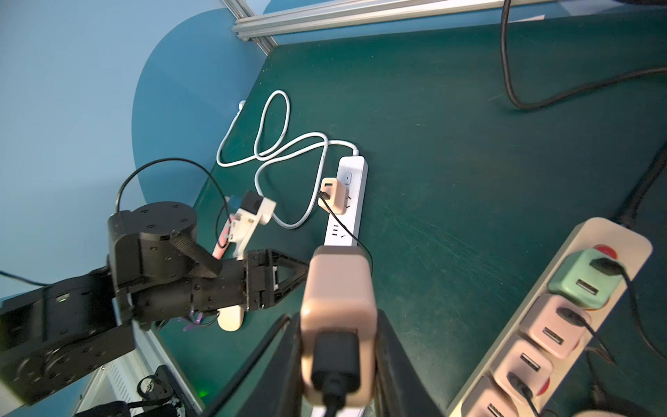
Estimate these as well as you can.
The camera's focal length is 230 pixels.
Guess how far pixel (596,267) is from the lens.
Pixel (596,267) is at a depth of 7.4 inches.
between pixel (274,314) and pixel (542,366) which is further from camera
Of the two, pixel (274,314) and pixel (542,366), the farther is pixel (274,314).
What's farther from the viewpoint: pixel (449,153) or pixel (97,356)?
For pixel (449,153) versus pixel (97,356), the deeper object is pixel (449,153).
